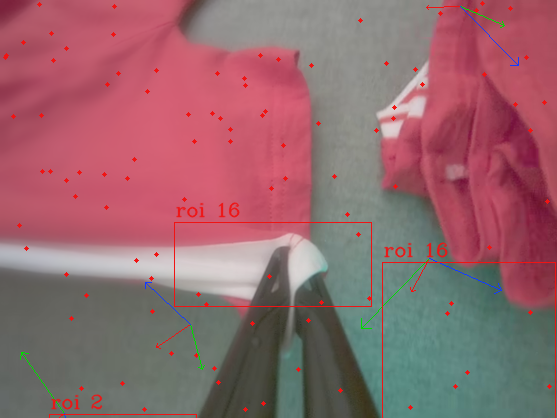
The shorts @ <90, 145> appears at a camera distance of 18 cm.
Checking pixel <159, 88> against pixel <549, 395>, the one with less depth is pixel <549, 395>.
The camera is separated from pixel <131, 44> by 19 cm.
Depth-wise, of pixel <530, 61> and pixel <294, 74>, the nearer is pixel <530, 61>.
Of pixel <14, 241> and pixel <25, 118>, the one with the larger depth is pixel <25, 118>.
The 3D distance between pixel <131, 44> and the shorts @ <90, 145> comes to 7 cm.
